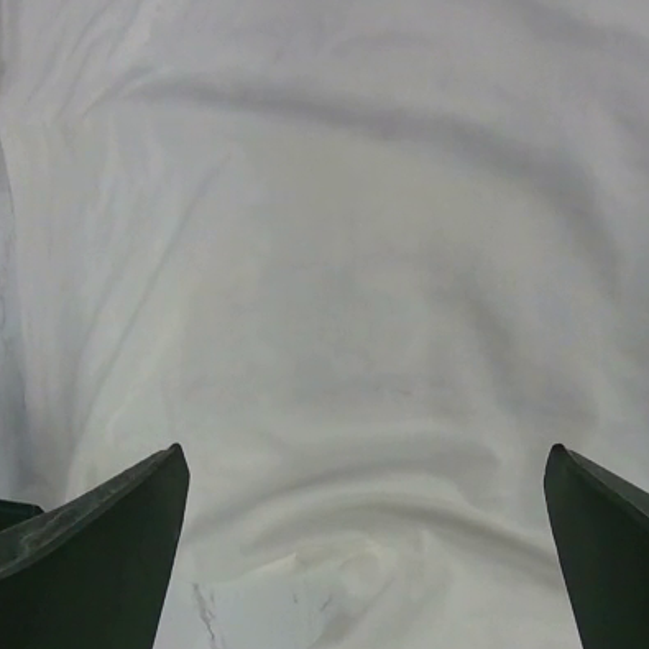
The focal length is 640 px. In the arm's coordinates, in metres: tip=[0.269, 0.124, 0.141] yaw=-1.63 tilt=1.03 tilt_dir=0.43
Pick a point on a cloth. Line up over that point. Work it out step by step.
Cloth: at (368, 242)
Where the gripper would land: (570, 425)
Error right in the picture ≈ -0.096 m
Error up in the picture ≈ 0.083 m
Picture right, in the arm's axes = (cos(yaw), sin(yaw)) = (cos(-1.63), sin(-1.63)) = (-0.059, -0.998)
Picture up, in the arm's axes = (-sin(yaw), cos(yaw)) = (0.998, -0.059)
Move = error right × picture right + error up × picture up = -0.096 × (-0.059, -0.998) + 0.083 × (0.998, -0.059) = (0.088, 0.091) m
New position = tip + move = (0.269, 0.124) + (0.088, 0.091) = (0.357, 0.215) m
Length of the move = √(0.088² + 0.091²) = 0.127 m
Lined up before moving (within 0.02 m)? 0.127 ≥ 0.02, so no
